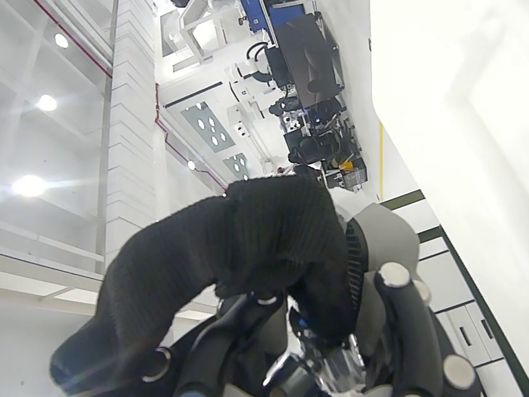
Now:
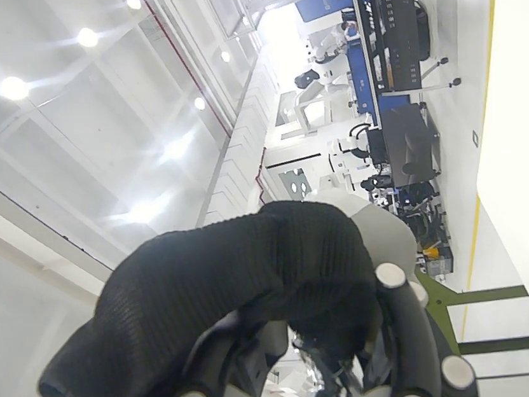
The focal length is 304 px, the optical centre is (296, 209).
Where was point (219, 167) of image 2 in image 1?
[109, 115]
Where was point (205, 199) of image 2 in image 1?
[101, 155]
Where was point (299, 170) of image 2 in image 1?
[202, 104]
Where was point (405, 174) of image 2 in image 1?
[311, 92]
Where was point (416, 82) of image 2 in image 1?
out of view
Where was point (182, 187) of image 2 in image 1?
[69, 146]
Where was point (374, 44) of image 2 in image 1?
out of view
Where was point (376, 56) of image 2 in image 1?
out of view
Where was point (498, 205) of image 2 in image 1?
[392, 119]
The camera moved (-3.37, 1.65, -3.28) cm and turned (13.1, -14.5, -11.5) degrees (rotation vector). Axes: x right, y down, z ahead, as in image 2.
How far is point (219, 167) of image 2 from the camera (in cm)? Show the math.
In image 1: (109, 115)
Lens distortion: too large to triangulate
Depth ≈ 487.3 cm
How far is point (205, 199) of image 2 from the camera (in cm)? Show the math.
In image 1: (101, 155)
Lens distortion: too large to triangulate
Depth ≈ 458.3 cm
